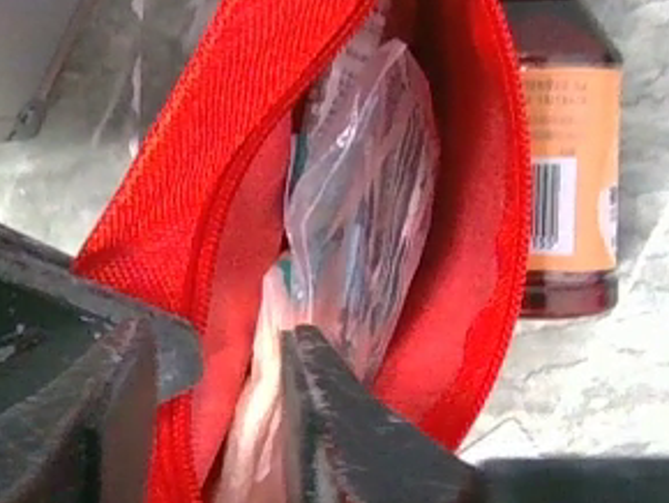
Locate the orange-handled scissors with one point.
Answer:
No orange-handled scissors visible.
Please tell me the depth of the spot at (400, 134) as seen from the camera. In cm, please. Leave out the unit.
Answer:
18.8
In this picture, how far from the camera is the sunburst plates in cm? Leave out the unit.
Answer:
No sunburst plates in this image.
